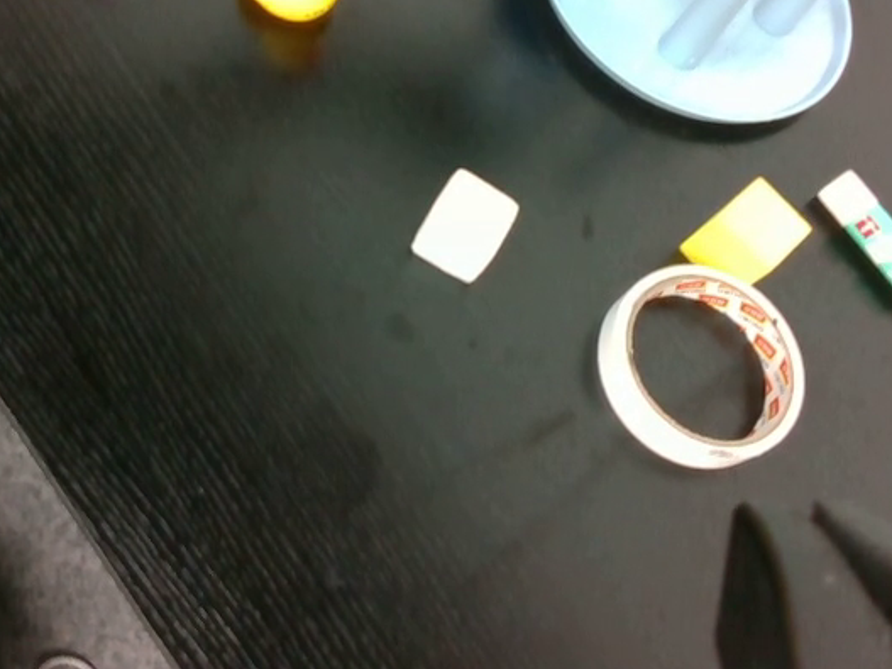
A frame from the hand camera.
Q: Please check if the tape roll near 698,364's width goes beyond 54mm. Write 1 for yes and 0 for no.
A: 1
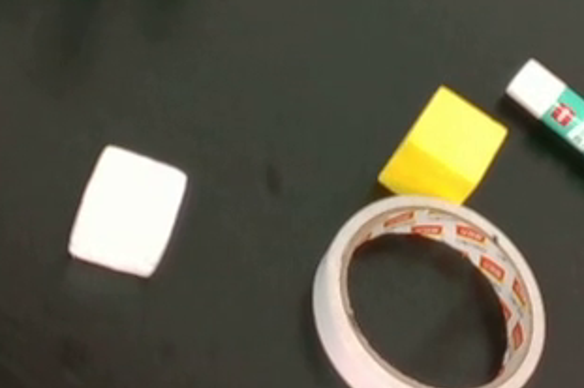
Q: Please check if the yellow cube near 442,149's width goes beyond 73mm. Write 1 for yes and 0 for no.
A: 0
